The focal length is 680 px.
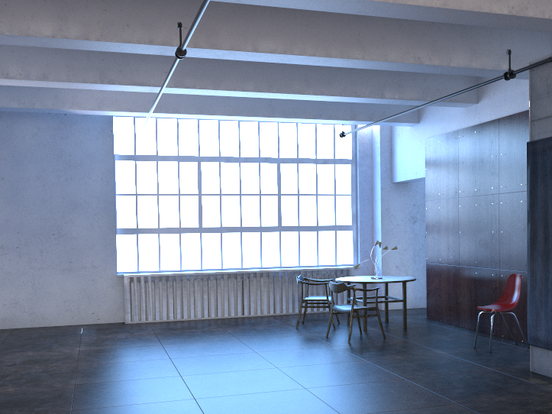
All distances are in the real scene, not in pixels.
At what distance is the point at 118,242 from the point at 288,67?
490 cm

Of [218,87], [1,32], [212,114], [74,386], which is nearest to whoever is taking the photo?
[1,32]

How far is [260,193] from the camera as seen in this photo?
42.8 feet

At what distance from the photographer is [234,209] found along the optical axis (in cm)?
1292

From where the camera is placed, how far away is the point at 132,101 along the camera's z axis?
10.8 m

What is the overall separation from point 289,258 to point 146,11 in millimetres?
6993

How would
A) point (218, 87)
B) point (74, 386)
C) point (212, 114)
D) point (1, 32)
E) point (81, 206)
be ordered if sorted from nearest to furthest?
point (1, 32) → point (74, 386) → point (218, 87) → point (212, 114) → point (81, 206)

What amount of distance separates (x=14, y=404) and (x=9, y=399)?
0.22 meters

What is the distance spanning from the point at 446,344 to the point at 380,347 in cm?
92

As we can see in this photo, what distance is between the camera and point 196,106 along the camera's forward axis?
11081 mm

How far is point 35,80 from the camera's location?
8617 millimetres

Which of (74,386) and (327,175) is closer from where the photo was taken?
(74,386)

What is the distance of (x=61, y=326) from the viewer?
11.9 meters

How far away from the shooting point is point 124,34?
6.94 m

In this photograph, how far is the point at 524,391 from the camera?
6.26 m

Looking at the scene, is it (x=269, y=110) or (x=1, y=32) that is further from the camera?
(x=269, y=110)

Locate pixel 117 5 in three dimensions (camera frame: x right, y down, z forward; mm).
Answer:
(-1545, -1968, 6938)

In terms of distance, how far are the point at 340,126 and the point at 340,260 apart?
2.67 meters

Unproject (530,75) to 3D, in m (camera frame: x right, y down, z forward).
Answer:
(2.75, -1.43, 7.25)

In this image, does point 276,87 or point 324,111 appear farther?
point 324,111

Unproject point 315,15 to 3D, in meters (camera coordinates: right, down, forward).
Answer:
(0.43, -2.06, 7.46)

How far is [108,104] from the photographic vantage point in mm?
10743

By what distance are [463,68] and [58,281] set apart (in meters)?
7.77
